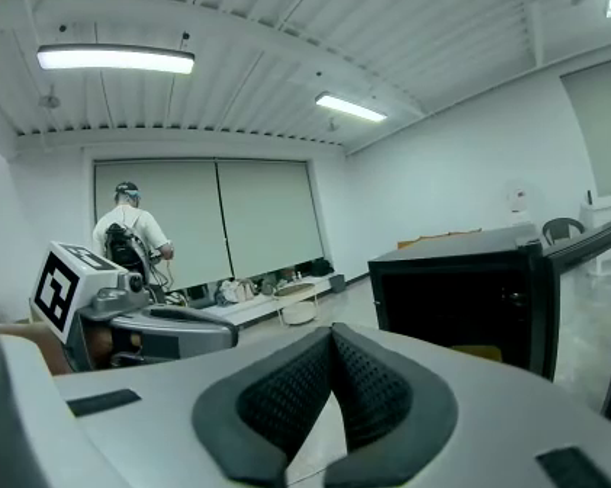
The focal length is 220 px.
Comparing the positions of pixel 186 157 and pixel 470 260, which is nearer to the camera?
pixel 470 260

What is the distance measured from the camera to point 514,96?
173.5cm

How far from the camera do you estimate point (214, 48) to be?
4.728 feet

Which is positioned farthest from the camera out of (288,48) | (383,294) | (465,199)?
(465,199)

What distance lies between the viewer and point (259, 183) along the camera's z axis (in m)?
3.60

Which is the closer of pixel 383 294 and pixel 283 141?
pixel 383 294

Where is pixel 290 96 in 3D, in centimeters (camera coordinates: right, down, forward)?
(-22.9, -184.6, 240.9)

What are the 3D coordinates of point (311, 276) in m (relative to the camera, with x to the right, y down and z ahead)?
(0.102, 0.610, 4.088)

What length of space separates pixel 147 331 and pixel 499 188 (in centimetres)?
359.6

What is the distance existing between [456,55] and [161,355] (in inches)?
128.32

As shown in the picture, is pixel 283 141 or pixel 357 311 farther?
pixel 283 141

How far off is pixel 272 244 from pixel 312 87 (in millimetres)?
2492

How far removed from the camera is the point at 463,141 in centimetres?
252.5

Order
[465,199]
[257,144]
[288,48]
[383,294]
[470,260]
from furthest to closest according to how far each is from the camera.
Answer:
[257,144], [465,199], [288,48], [383,294], [470,260]

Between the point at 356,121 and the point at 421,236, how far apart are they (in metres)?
2.30

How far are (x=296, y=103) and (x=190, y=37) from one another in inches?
63.53

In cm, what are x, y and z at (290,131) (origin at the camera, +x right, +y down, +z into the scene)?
(-28.1, -188.1, 340.1)

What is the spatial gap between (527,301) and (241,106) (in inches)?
122.47

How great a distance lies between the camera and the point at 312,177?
4029mm

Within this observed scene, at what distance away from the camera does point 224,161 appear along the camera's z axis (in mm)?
3278

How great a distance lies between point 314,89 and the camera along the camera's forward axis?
2.30 meters

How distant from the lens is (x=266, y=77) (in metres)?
1.98

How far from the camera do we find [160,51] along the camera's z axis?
3.474 feet
